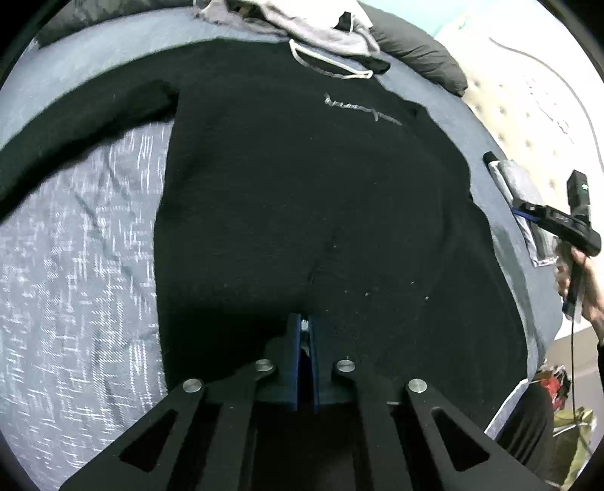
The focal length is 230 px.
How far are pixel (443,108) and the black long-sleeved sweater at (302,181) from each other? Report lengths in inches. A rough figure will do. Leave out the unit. 29
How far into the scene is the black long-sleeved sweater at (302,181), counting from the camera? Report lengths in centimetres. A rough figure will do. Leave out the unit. 17
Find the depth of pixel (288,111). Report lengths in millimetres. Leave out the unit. 196
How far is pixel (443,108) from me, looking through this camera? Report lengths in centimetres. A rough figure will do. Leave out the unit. 56
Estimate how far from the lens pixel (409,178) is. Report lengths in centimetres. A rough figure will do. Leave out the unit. 23
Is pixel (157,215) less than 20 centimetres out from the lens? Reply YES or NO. YES
